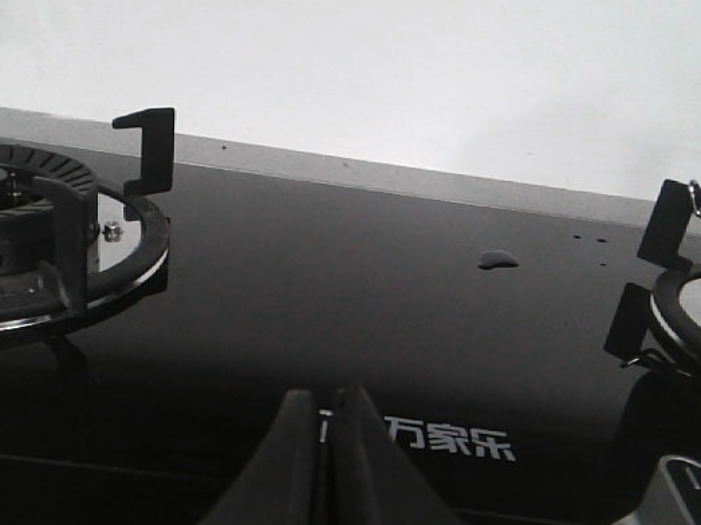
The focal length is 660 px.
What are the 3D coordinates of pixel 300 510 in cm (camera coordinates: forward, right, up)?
(7.6, -0.6, -2.8)

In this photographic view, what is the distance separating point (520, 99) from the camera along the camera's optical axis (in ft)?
1.798

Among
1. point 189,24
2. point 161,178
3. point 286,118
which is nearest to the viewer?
point 161,178

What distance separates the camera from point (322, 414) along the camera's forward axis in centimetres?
10.1

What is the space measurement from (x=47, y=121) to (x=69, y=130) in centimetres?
2.8

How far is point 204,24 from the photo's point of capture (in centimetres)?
51.1

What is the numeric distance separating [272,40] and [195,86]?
0.073 meters

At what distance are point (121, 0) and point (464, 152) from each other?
29.9 centimetres

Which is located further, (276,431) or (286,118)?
(286,118)

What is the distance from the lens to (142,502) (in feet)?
0.636

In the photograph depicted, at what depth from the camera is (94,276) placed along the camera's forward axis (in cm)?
28.2

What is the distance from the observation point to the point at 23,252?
274 millimetres

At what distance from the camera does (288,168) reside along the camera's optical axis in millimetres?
511

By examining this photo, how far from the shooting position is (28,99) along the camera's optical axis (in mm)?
531

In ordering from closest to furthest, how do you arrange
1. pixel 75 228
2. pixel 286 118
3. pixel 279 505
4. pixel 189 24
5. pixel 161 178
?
pixel 279 505
pixel 75 228
pixel 161 178
pixel 189 24
pixel 286 118

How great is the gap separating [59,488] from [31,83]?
0.428 m

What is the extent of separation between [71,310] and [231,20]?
0.325 metres

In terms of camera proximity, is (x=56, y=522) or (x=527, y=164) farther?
(x=527, y=164)

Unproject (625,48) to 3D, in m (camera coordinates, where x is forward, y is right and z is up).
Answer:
(0.535, 0.218, 0.170)

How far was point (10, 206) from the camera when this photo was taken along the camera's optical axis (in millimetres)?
307

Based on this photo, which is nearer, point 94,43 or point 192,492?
point 192,492

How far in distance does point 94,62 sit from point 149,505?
16.71 inches

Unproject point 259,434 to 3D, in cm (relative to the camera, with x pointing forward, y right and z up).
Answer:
(22.7, -3.1, -5.9)
